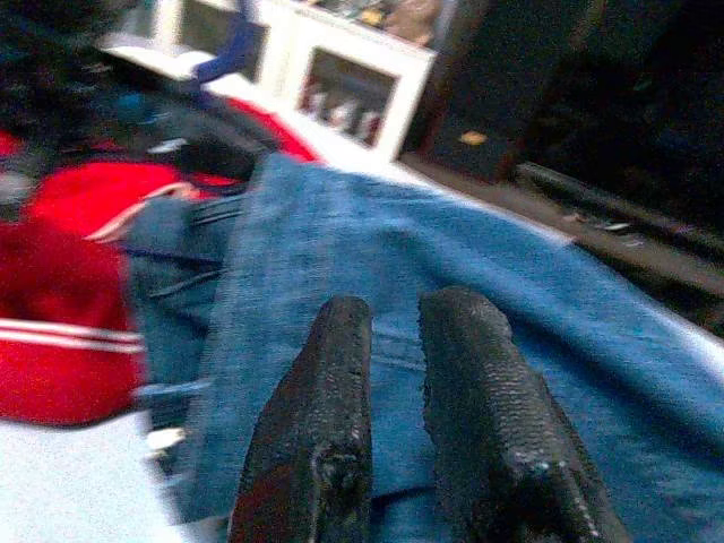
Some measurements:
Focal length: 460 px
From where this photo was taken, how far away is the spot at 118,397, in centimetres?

About 21.4 centimetres

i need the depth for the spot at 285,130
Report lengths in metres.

About 0.603 metres

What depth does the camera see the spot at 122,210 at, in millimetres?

About 328 millimetres

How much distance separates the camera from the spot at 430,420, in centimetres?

About 7.6 centimetres

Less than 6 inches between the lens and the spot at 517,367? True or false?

True

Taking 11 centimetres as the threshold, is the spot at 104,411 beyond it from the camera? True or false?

True

